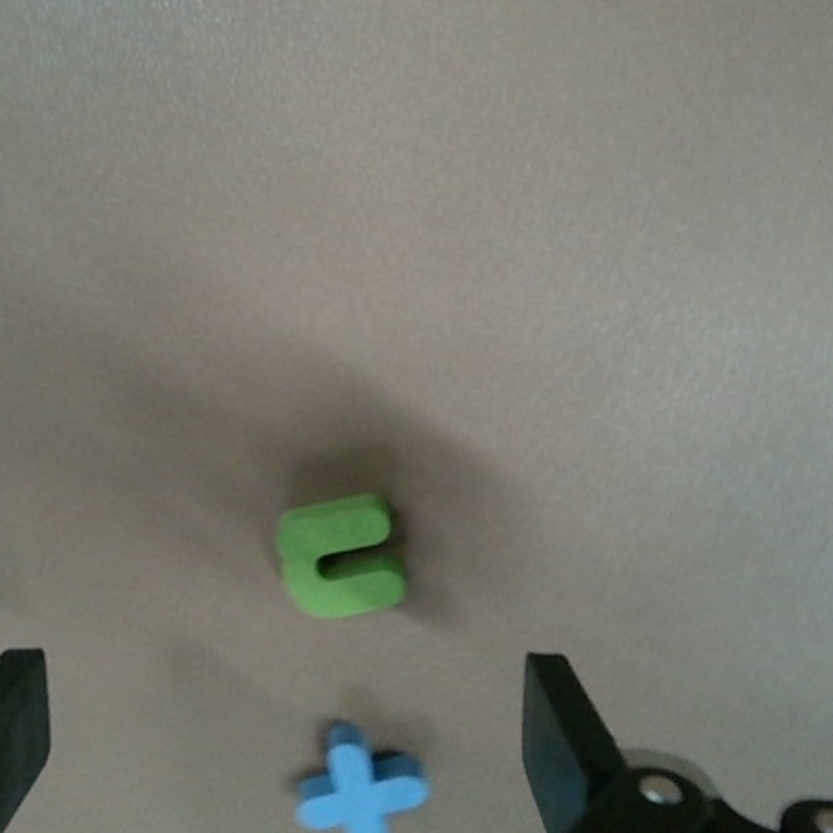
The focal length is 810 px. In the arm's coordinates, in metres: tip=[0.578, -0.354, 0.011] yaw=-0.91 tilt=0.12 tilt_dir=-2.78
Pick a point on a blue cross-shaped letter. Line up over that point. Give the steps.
Blue cross-shaped letter: pixel (362, 792)
Where the gripper would land: (293, 654)
Offset right in the image ≈ 0.015 m
Offset up in the image ≈ -0.031 m
Image right, in the arm's axes = (cos(yaw), sin(yaw)) = (cos(-0.91), sin(-0.91)) = (0.614, -0.790)
Image up, in the arm's axes = (-sin(yaw), cos(yaw)) = (0.790, 0.614)
Move = offset right · image right + offset up · image up = 0.015 · (0.614, -0.790) + (-0.031) · (0.790, 0.614) = (-0.015, -0.031) m
New position = tip + move = (0.578, -0.354) + (-0.015, -0.031) = (0.563, -0.385) m
Distance to move = √((-0.015)² + (-0.031)²) = 0.034 m
Lined up to begin with (within 0.02 m)? 0.034 ≥ 0.02, so no
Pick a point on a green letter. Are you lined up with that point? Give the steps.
Green letter: pixel (307, 568)
Where the gripper would land: (293, 654)
Offset right in the image ≈ 0.005 m
Offset up in the image ≈ 0.024 m
Image right, in the arm's axes = (cos(yaw), sin(yaw)) = (cos(-0.91), sin(-0.91)) = (0.614, -0.790)
Image up, in the arm's axes = (-sin(yaw), cos(yaw)) = (0.790, 0.614)
Move = offset right · image right + offset up · image up = 0.005 · (0.614, -0.790) + 0.024 · (0.790, 0.614) = (0.022, 0.011) m
New position = tip + move = (0.578, -0.354) + (0.022, 0.011) = (0.600, -0.343) m
Distance to move = √(0.022² + 0.011²) = 0.025 m
Lined up (within 0.02 m)? 0.025 ≥ 0.02, so no
